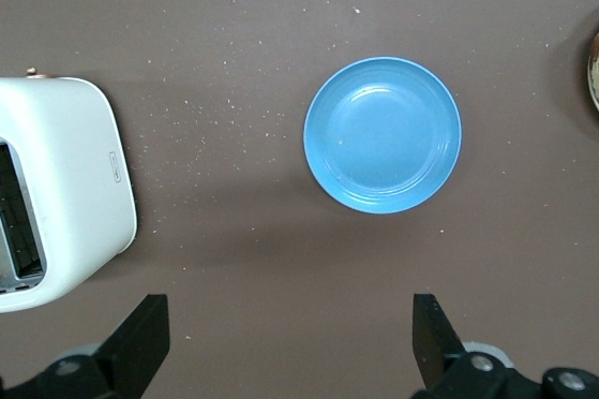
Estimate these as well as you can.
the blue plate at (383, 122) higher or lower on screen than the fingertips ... higher
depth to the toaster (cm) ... 38.1
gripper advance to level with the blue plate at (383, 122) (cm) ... 37.8
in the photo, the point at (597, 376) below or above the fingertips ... below
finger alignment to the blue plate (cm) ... right: 9.3, up: 5.9
